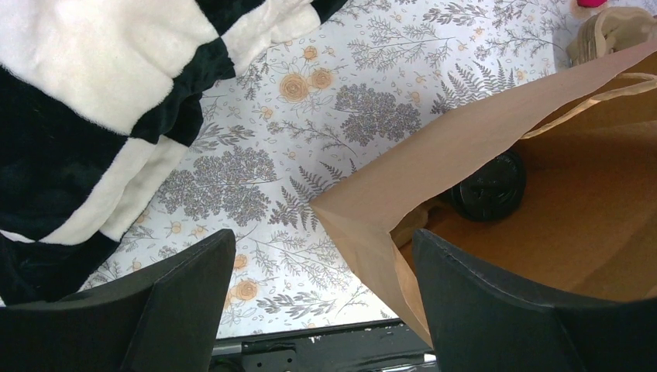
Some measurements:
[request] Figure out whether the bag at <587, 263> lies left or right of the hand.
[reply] Right.
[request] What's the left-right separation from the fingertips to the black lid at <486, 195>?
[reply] Right by 17.3 centimeters.
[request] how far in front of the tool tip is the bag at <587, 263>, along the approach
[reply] 3.5 centimeters.
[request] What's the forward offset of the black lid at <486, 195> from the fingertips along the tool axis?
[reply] 14.7 centimeters.
